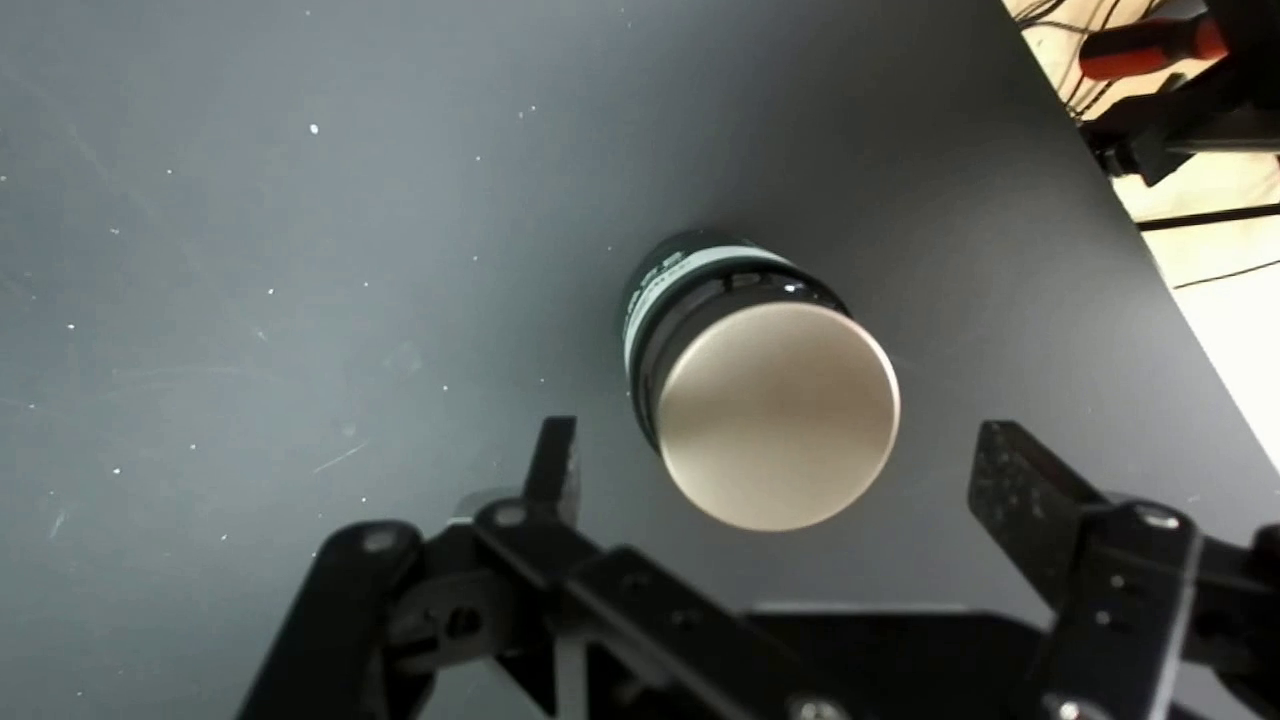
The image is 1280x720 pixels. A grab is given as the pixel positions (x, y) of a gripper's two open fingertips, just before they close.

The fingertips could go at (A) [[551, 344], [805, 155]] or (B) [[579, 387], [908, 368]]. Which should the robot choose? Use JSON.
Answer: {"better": "B", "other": "slips"}

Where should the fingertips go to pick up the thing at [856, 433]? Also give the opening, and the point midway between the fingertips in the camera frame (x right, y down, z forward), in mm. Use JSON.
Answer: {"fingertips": [[613, 456], [885, 290]], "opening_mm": 84, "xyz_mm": [27, 3, 195]}

